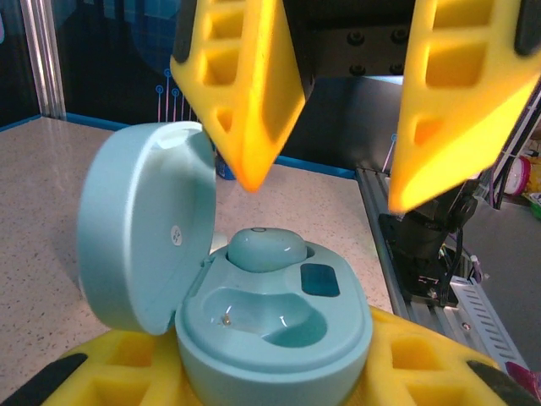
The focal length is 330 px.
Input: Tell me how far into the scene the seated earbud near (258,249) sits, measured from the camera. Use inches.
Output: About 3.2 in
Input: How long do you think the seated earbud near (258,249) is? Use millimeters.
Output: About 20 mm
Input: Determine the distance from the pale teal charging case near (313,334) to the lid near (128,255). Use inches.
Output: About 1.4 in
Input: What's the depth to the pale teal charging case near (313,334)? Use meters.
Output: About 0.062 m
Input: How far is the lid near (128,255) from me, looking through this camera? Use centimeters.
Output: About 4.6 cm
